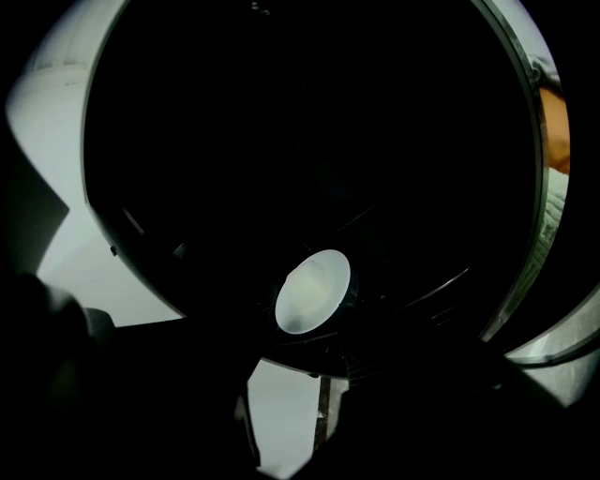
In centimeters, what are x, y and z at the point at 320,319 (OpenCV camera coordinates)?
(2.3, 10.2, 16.1)

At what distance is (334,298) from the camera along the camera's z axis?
173 mm

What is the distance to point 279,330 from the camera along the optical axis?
209 millimetres

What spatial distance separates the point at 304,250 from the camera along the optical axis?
422mm

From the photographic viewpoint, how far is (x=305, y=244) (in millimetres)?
432

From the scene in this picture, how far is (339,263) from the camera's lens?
0.209 meters

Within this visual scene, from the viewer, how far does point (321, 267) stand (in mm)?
223

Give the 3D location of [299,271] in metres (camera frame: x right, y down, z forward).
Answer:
(-0.003, 0.056, 0.230)

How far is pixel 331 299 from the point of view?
0.176 metres

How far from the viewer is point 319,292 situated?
0.193 meters

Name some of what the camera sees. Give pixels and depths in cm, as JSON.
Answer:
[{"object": "plate", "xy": [313, 292], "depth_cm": 19.8}]
